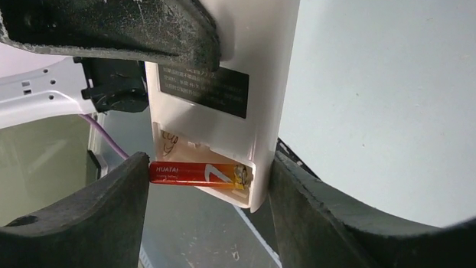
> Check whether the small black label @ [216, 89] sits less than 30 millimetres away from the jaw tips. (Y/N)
N
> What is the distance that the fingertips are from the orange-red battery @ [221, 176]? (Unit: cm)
Roughly 1.7 centimetres
